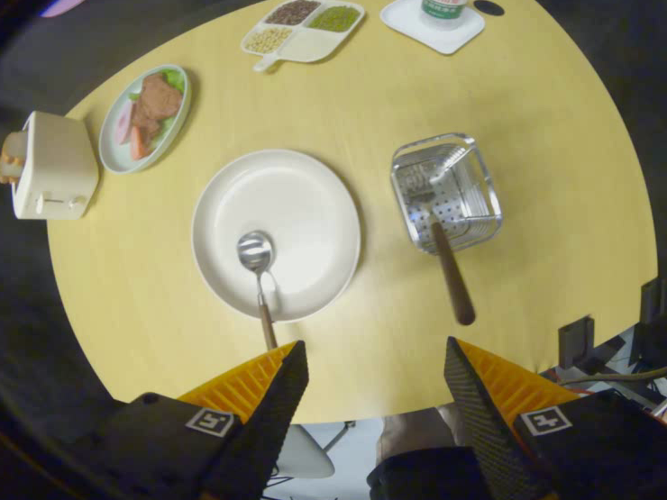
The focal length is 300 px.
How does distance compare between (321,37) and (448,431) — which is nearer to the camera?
(321,37)

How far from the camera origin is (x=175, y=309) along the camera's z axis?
0.374m

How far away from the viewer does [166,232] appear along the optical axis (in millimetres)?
369

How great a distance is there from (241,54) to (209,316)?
43.4cm

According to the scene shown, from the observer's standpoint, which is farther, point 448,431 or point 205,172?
point 448,431

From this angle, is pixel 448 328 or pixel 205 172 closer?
pixel 448 328

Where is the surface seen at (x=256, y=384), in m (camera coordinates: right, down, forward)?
(-0.034, 0.062, 0.106)

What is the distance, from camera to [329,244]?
326mm

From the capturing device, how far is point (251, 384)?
0.349 feet

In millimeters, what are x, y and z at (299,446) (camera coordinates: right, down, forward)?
(-119, 588, 607)

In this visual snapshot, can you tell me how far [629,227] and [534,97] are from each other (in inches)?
10.18

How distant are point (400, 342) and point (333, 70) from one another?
401 mm

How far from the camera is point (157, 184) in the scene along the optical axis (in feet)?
1.207

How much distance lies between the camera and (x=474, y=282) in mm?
303

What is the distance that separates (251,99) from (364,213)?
238 mm

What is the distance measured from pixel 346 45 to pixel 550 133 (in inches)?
12.34

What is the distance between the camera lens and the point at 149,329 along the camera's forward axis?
388 mm

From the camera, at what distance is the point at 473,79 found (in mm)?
294

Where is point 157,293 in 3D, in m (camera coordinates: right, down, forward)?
(-0.265, 0.074, 0.379)

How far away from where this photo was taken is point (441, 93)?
303 millimetres

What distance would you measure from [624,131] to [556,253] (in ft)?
0.939

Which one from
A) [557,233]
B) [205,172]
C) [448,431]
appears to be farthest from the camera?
[448,431]

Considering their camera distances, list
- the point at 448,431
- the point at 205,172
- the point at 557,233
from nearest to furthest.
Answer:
the point at 557,233
the point at 205,172
the point at 448,431
